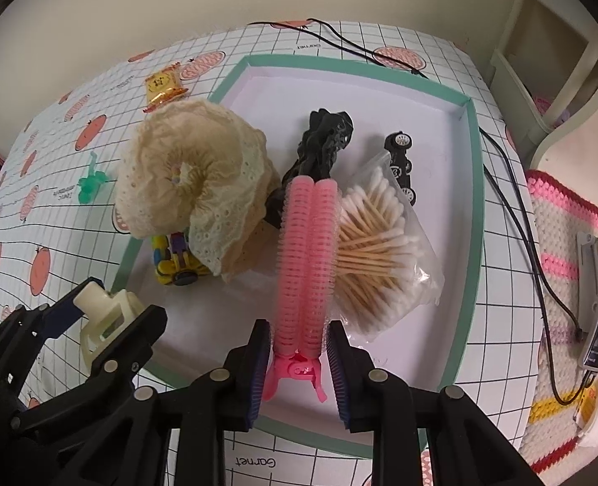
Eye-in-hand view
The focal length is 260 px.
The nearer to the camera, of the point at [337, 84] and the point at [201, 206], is the point at [201, 206].
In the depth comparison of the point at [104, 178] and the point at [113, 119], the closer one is the point at [104, 178].
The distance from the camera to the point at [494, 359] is 13 centimeters.
